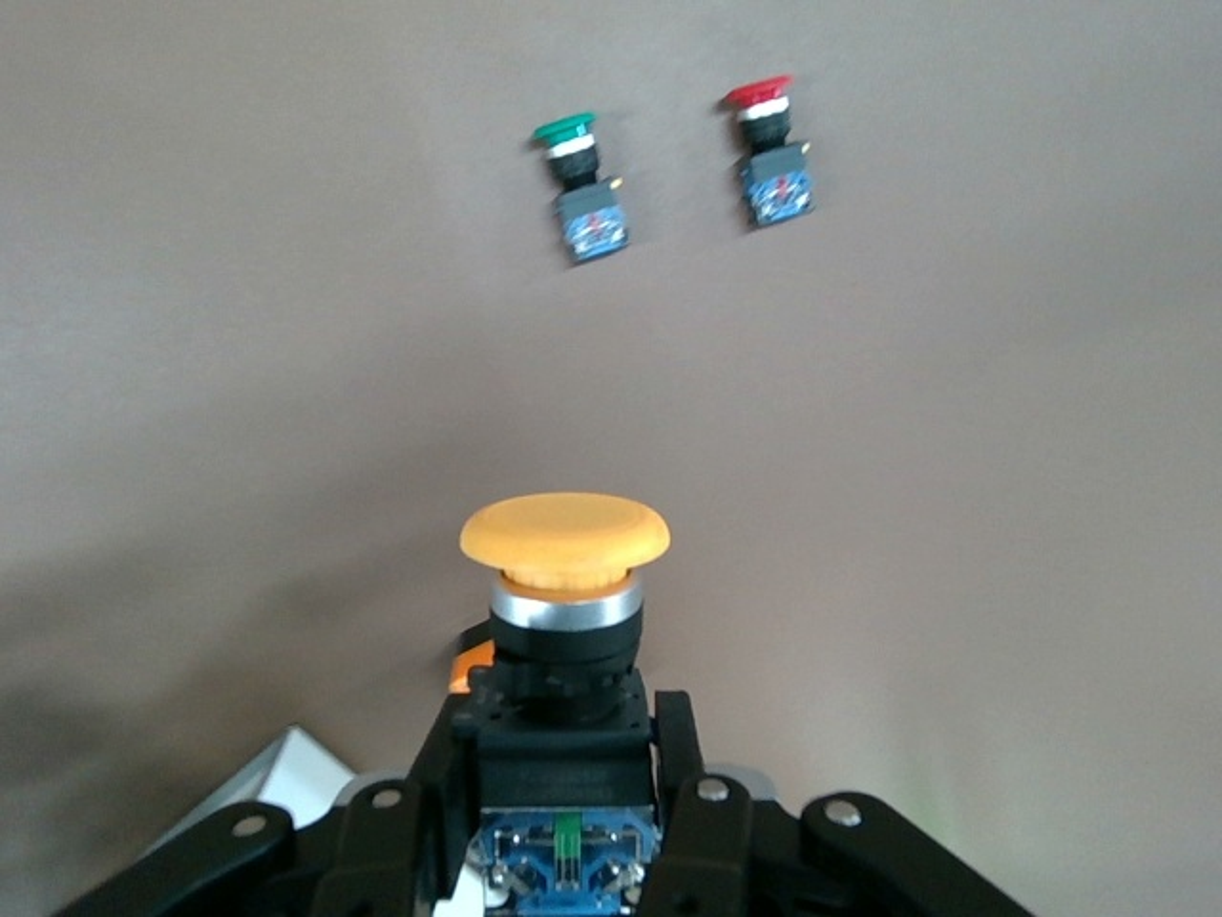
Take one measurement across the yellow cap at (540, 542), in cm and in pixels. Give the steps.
Real size ≈ 4.2 cm
Endpoints: (461, 542), (667, 542)
Size in the image = 667 - 461 = 206 px
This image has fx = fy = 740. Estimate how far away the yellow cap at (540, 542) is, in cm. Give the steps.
Depth = focal length * real size / size in the image = 740 * 4.2 / 206 = 15.1 cm
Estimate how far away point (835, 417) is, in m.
0.51
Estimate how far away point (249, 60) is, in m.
0.41
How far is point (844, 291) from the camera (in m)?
0.48
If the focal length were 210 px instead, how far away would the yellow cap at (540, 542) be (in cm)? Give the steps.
Depth = focal length * real size / size in the image = 210 * 4.2 / 206 = 4.3 cm
